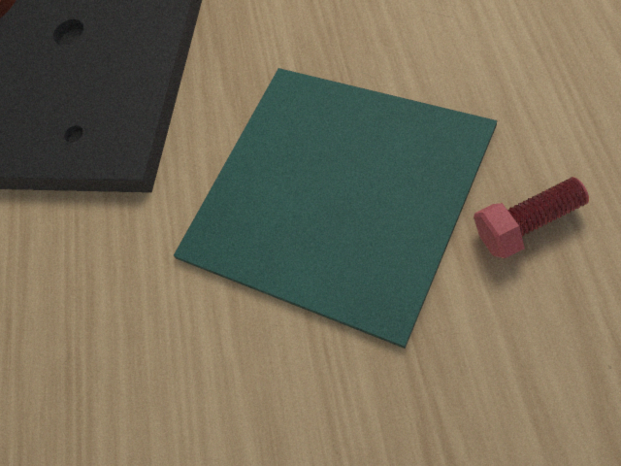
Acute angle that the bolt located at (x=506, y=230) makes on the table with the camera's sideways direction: 25°
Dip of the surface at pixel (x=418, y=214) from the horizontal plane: 0°
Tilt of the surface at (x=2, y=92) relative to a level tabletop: 0°
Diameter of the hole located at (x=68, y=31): 0.7 inches
